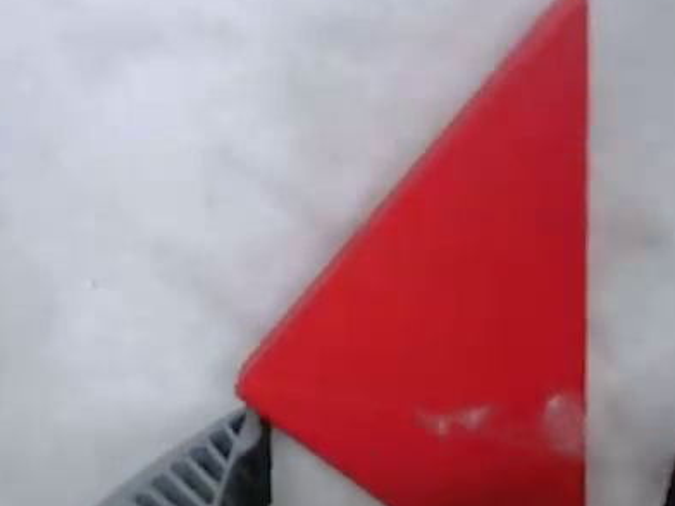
Q1. Between point (605,238) and the red triangle seen at (470,310), what's the distance?
A1. 2.0 cm

Q2. distance from camera to the red triangle seen at (470,310)?
A2. 10.7 cm

Q3. Depth estimate for point (464,453), please.
A3. 11.3 cm

Q4. Calculate the distance from point (526,38) to point (464,453).
A4. 5.8 cm

Q5. please estimate depth for point (224,315)
A5. 11.2 cm

